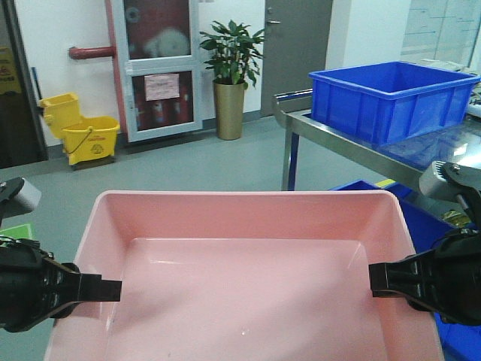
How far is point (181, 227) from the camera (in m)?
0.456
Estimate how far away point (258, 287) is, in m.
0.437
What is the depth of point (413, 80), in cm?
150.0
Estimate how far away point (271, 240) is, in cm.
47.1
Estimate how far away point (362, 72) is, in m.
1.456
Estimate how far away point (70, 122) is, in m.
2.906
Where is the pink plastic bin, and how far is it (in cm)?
(203, 275), 44.9 cm
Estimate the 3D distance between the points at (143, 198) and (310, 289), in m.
0.220
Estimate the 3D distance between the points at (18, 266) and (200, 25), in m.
3.108
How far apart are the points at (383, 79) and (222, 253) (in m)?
1.346
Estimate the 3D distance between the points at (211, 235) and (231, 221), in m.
0.042
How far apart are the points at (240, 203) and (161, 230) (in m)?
0.114
